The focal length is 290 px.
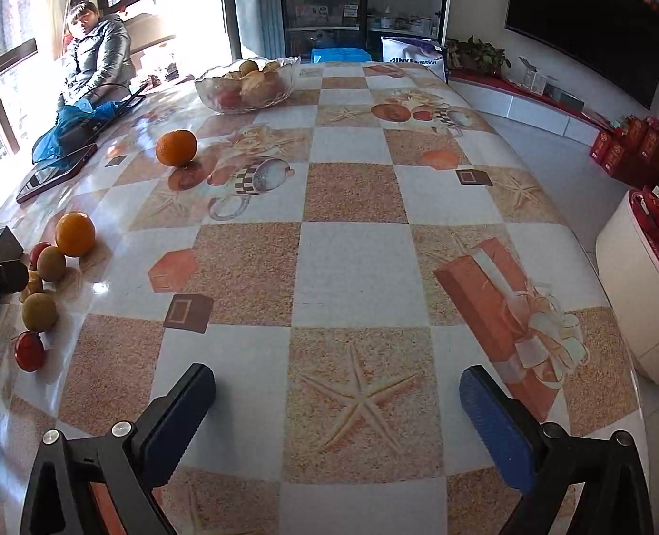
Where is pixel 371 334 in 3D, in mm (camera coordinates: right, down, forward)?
(18, 29, 123)

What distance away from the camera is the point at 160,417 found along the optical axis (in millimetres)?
68

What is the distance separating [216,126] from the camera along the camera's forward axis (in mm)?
266

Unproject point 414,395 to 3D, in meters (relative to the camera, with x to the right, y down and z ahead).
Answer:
(0.033, 0.050, 0.105)

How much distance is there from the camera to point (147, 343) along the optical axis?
12.0 cm

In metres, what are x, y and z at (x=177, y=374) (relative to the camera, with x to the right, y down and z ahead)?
(-0.067, 0.046, 0.111)

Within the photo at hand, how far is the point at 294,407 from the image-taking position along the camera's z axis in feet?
0.34

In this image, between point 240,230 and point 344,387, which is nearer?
point 344,387

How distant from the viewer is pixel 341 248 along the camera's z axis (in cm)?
15.4

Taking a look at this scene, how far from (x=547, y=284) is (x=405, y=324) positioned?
0.298 feet

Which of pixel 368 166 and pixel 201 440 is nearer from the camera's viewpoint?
pixel 201 440

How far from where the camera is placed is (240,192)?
0.19 m

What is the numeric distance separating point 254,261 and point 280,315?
36mm

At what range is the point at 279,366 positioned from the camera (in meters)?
0.11

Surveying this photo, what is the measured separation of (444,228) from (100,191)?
292 millimetres

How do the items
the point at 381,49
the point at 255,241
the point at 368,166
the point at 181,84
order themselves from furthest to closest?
the point at 381,49 > the point at 181,84 > the point at 368,166 > the point at 255,241

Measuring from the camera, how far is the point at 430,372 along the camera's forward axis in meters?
0.11

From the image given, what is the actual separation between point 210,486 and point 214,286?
0.09m

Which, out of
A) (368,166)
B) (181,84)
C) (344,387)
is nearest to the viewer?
(344,387)

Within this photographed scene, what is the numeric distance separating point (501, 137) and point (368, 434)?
0.29 m

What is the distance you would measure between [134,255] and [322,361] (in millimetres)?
135

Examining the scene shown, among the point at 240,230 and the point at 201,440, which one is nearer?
the point at 201,440

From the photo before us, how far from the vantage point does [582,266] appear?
136 millimetres
